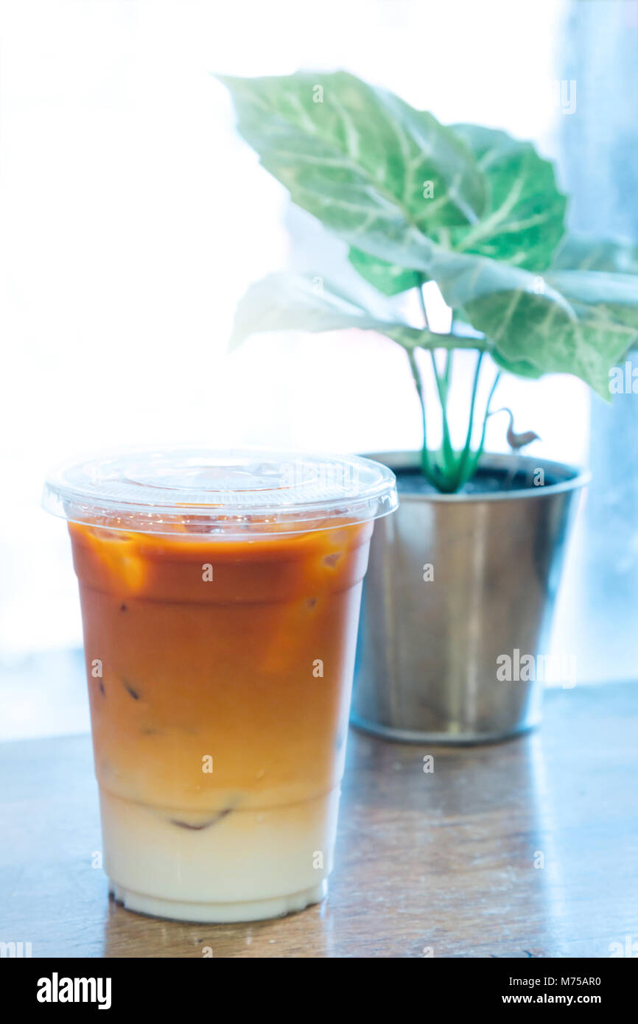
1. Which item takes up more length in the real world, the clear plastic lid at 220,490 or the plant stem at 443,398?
clear plastic lid
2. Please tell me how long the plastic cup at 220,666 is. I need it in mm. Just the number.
131
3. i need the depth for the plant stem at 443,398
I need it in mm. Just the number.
577
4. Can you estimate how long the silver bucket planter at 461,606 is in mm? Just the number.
110
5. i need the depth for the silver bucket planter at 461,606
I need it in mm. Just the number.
572
